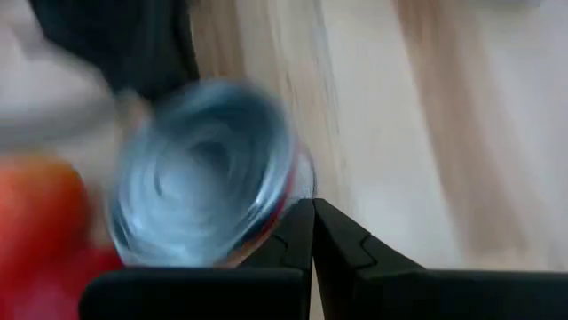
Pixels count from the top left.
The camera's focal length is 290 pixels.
(1) I want to know how far pixel (x=136, y=169) is from the camera. Reply in plain English.
Solution: In camera coordinates, pixel (x=136, y=169) has a depth of 11.2 cm.
(2) Determine the distance from pixel (x=263, y=250) to pixel (x=15, y=47). Reply in plain English.
Solution: Measured point to point, pixel (x=263, y=250) and pixel (x=15, y=47) are 25.3 cm apart.
(3) In this photo, does pixel (x=15, y=47) lie less than 10 cm from the point the shot was taken from? Write 1 for yes and 0 for no.
Solution: 0
(4) Is pixel (x=381, y=139) nearer to the point the photo was taken from than pixel (x=263, y=250)? Write 1 for yes and 0 for no.
Solution: 0
(5) Which of the two, pixel (x=204, y=87) or pixel (x=327, y=182), is further from the camera? Reply in plain English.
Solution: Looking at pixel (x=204, y=87) and pixel (x=327, y=182), the one further back is pixel (x=327, y=182).
(6) Could you estimate how far pixel (x=548, y=224) is from the camera? Reply in plain English.
Solution: Judging by eye, pixel (x=548, y=224) is 12.9 cm from the camera.
(7) Can you measure pixel (x=327, y=182) to pixel (x=381, y=139)? Reply in plain English.
Solution: distance from pixel (x=327, y=182) to pixel (x=381, y=139) is roughly 3.6 cm
(8) Between pixel (x=204, y=87) and pixel (x=136, y=169), what's the distance? Reply in plain English.
Solution: A string stretched from pixel (x=204, y=87) to pixel (x=136, y=169) would measure 4.2 cm.
